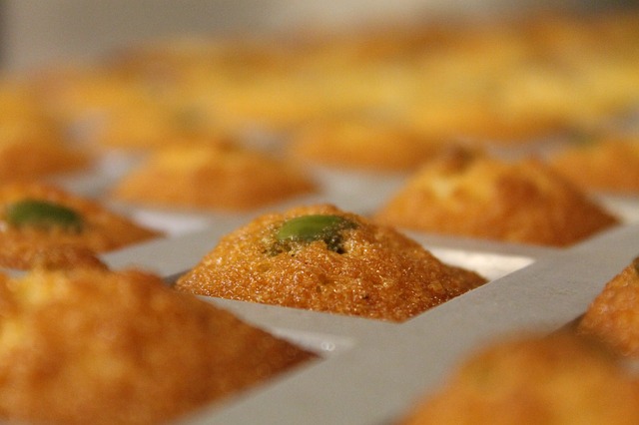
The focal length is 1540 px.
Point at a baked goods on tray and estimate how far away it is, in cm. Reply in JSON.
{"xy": [325, 267], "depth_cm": 25.6}
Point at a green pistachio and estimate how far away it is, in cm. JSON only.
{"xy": [313, 231], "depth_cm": 26.3}
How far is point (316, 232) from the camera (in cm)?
26.3
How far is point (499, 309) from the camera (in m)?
0.239
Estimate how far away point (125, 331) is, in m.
0.216
